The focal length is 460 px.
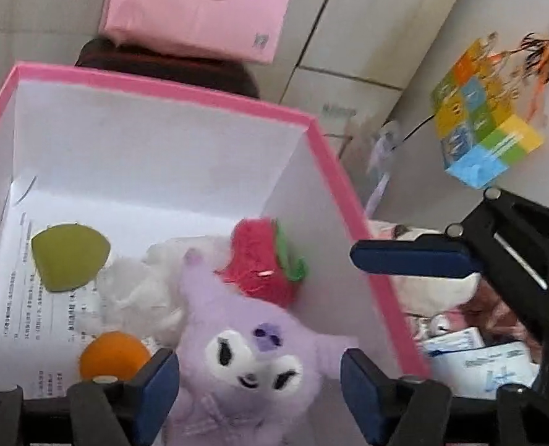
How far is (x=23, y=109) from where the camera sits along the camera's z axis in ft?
0.82

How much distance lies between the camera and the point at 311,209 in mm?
295

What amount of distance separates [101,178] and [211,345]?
6.23 inches

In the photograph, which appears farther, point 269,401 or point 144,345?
point 144,345

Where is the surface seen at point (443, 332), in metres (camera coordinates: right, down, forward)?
(0.139, 0.087, 0.351)

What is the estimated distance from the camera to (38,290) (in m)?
0.25

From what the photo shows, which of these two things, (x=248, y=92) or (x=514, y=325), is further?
(x=248, y=92)

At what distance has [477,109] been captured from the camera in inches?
32.97

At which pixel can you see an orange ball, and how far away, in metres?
(113, 357), 0.207 metres

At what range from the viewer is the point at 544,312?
0.14m

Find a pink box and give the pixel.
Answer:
[149, 87]

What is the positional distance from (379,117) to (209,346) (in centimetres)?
114.1

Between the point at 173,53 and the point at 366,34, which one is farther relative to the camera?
the point at 366,34

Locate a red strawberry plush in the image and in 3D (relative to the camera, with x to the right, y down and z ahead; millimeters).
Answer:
(262, 267), at (-7, 27, 281)

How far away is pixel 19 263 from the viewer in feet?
0.85

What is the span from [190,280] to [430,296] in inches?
8.04

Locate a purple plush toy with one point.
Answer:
(250, 357)

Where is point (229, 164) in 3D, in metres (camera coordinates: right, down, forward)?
(-0.031, -0.041, 0.320)

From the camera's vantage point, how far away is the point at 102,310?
0.26m

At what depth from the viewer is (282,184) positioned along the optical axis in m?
0.33

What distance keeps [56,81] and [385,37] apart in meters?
0.97
